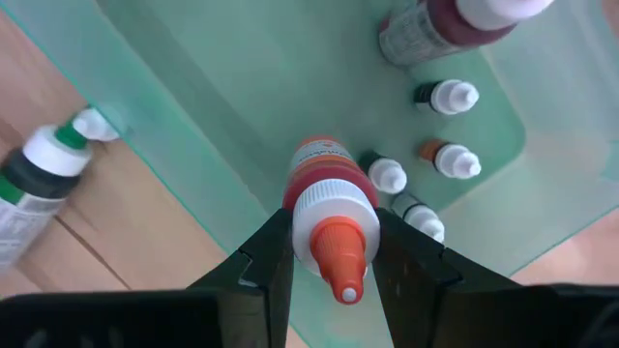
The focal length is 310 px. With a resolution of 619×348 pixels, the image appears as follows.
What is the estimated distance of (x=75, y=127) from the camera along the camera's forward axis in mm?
165

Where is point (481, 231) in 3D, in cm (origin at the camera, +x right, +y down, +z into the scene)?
(11.9, 4.0, 21.6)

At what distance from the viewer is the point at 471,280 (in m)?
0.062

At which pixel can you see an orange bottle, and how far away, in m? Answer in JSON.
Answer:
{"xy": [327, 209], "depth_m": 0.093}

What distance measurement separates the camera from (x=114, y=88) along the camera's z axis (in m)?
0.182

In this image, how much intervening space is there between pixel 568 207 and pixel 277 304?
237 millimetres

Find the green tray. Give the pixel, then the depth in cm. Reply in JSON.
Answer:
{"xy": [241, 87], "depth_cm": 18.6}

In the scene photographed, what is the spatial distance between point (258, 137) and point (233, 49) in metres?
0.053

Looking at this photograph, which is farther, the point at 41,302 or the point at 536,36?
the point at 536,36

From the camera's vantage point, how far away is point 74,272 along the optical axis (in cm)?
20.6

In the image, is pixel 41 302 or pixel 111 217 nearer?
pixel 41 302

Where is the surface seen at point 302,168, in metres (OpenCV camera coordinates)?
(-0.003, -0.002, 0.120)

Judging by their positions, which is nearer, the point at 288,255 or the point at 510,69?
the point at 288,255

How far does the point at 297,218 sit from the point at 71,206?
17.9 cm

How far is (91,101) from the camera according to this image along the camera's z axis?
0.601ft

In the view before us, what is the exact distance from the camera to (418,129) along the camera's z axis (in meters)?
0.198

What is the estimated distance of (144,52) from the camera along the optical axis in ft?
0.587

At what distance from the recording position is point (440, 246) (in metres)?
0.078

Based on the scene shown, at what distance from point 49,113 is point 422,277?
0.718 feet
